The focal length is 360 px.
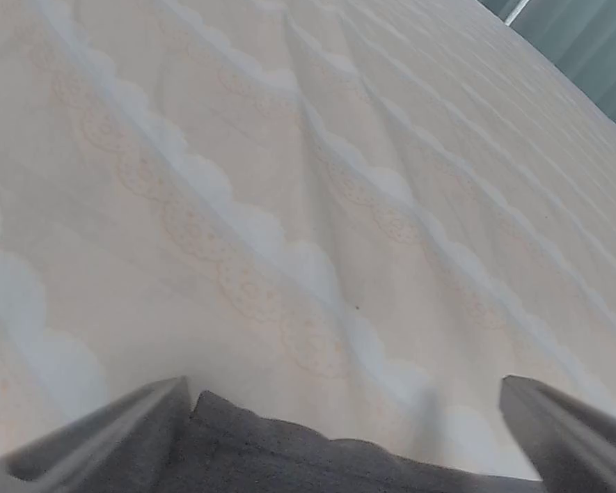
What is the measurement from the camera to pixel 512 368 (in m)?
0.144

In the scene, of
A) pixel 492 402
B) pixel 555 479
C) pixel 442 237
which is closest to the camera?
pixel 555 479

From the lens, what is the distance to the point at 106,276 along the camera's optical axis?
0.104 m

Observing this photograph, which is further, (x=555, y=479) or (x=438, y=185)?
(x=438, y=185)

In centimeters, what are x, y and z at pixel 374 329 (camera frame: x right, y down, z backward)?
(2.4, 3.1, -12.9)

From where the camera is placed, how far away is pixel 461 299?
15.5cm

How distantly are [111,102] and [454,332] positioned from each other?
17.6cm

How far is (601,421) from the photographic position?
5.9 centimetres

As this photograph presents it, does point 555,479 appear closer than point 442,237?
Yes

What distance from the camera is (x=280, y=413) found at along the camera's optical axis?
4.02 inches

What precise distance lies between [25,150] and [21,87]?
38 mm

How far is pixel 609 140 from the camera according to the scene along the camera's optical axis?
0.576m

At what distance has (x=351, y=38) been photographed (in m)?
0.265

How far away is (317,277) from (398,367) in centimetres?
4.3

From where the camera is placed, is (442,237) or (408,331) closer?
(408,331)

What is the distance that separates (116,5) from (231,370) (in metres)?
0.213

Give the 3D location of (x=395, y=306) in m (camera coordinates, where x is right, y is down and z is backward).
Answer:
(0.034, 0.024, -0.138)

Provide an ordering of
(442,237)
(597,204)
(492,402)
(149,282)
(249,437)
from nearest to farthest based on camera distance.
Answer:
1. (249,437)
2. (149,282)
3. (492,402)
4. (442,237)
5. (597,204)

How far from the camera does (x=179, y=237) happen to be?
0.395ft

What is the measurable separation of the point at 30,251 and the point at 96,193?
30mm

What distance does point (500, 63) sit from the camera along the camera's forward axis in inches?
18.33

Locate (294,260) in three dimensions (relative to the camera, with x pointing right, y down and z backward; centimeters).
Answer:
(-0.5, 0.5, -13.2)

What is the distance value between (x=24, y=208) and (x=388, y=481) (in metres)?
0.138
